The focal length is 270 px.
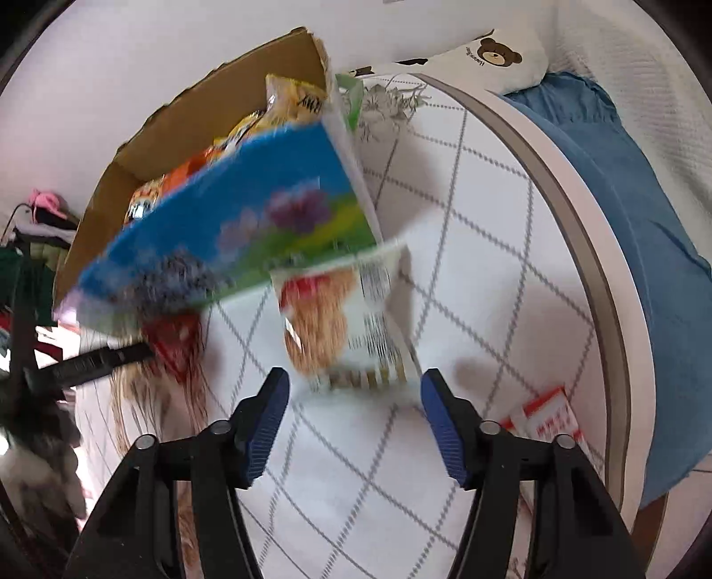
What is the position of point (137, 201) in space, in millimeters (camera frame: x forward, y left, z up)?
(262, 286, 133)

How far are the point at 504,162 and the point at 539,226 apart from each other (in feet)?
0.176

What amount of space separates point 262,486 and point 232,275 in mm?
151

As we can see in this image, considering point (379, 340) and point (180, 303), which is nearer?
point (379, 340)

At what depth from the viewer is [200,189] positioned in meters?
0.116

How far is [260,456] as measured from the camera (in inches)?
2.79

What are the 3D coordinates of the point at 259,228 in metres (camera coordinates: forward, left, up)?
(0.152, 0.056, 0.044)

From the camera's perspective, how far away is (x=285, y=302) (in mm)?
152

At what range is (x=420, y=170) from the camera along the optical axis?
0.586 feet

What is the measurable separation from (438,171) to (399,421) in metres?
0.165

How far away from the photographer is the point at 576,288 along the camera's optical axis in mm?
124

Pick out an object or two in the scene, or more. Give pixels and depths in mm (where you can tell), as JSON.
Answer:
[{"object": "red-and-white packet", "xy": [546, 417], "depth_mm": 114}, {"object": "blue cushion", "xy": [623, 178]}]

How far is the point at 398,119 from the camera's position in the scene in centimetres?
21.3

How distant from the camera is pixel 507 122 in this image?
0.161 metres

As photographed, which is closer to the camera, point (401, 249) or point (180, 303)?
point (401, 249)

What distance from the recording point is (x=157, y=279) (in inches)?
6.63

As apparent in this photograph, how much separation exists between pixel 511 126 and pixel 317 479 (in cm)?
28.7
